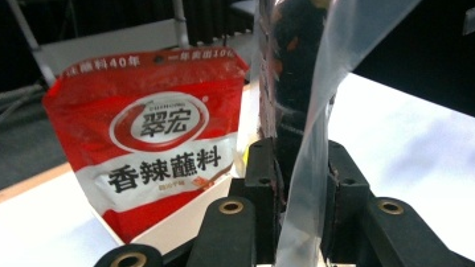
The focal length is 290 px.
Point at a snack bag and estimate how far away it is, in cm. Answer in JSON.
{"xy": [143, 107], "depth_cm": 23.9}
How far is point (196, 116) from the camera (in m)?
0.271
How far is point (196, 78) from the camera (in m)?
0.248
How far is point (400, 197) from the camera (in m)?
0.396
